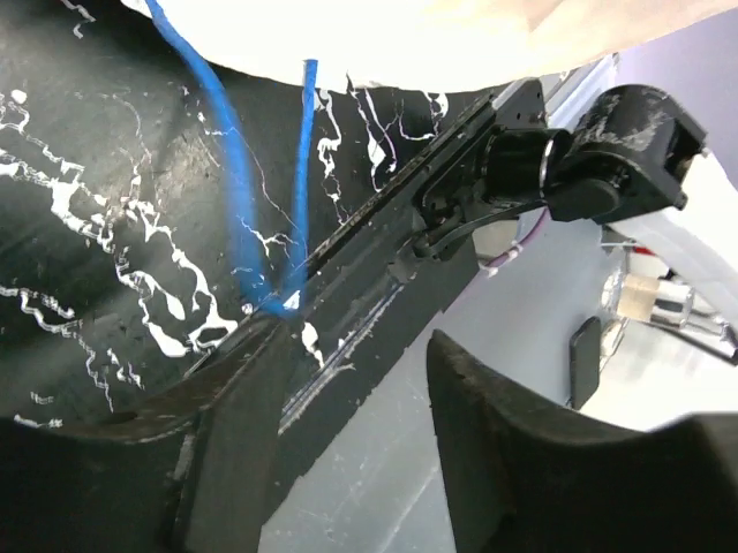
Looking through the camera, the point at 669,239 is about 32.1 cm away.
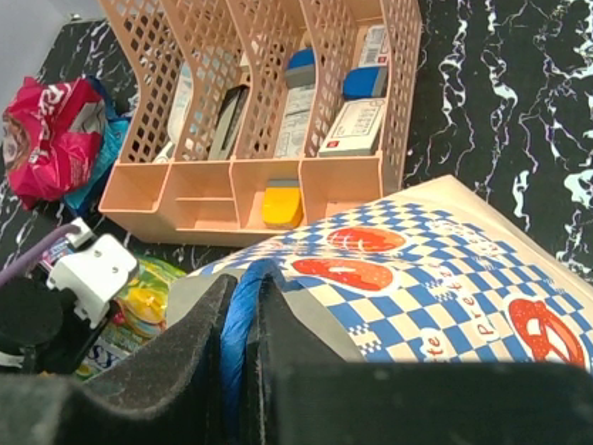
Looking through the camera, the point at 87,16 is about 99.7 cm away.
